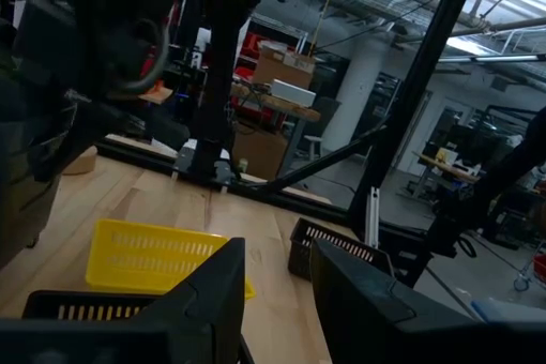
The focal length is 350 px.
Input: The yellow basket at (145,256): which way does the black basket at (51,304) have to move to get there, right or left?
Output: right
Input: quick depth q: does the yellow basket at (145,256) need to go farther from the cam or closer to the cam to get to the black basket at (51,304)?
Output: closer
